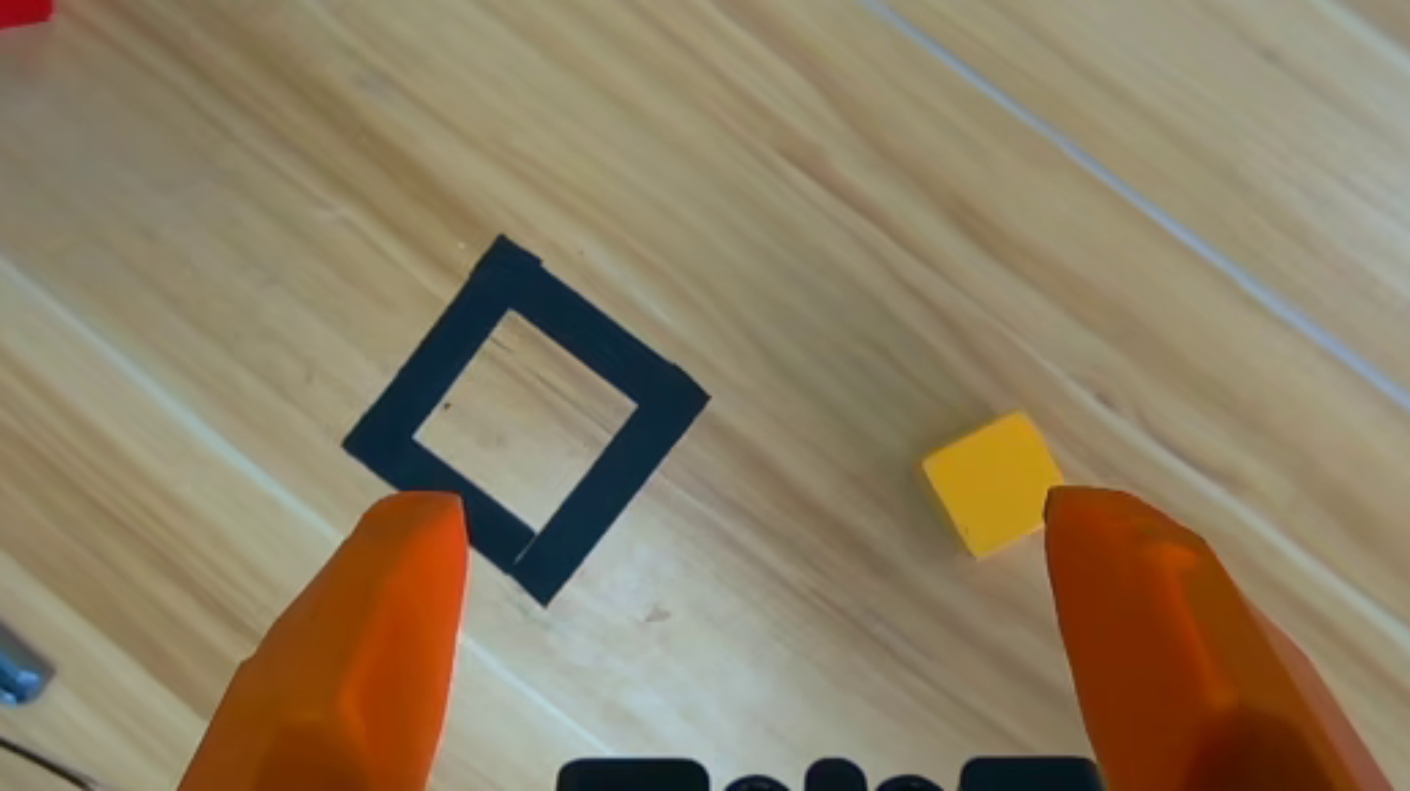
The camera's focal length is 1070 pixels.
Q: Which direction, right or left, must x grow across the image so that the yellow cube at (991, 481) gets a larger x than the black tape square?
A: Right
Q: A gripper sweeps horizontally across the image from the right edge to the left edge. Which does it pass first, the yellow cube at (991, 481) or the black tape square?
A: The yellow cube
